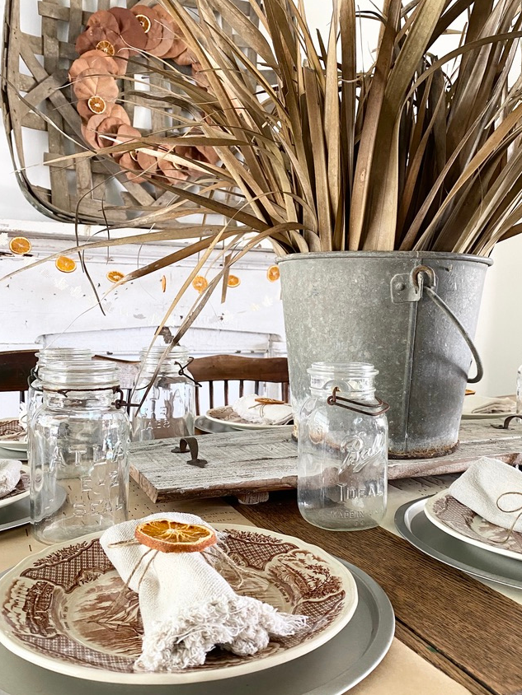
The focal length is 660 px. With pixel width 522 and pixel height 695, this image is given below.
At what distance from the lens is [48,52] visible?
6.54ft

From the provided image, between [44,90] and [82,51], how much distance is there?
6.7 inches

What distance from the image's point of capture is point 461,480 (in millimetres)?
654

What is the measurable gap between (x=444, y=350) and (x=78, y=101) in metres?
1.63

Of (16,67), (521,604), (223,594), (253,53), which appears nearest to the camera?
(223,594)

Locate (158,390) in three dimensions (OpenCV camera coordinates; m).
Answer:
(-0.15, 0.06, 0.96)

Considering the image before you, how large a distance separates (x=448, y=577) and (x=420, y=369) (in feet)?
0.97

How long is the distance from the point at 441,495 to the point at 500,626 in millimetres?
217

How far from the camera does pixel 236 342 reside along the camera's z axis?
7.84 ft

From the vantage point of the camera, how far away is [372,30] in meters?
2.38

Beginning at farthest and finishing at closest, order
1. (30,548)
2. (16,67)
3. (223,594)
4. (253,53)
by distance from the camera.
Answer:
(253,53), (16,67), (30,548), (223,594)

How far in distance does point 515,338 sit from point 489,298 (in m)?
0.23

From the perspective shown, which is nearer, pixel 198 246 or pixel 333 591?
pixel 333 591

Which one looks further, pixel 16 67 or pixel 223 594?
pixel 16 67

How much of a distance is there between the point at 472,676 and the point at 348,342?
0.44 metres

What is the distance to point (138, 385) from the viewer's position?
0.94m

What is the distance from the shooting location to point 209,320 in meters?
2.34

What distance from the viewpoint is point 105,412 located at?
0.62 m

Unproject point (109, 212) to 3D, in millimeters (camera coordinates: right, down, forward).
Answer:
(-478, -424, 2068)

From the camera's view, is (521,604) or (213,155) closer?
(521,604)

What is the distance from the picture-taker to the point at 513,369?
9.83 ft

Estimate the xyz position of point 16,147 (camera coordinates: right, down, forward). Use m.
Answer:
(-0.72, -0.59, 1.93)

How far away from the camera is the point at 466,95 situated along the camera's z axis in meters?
0.83
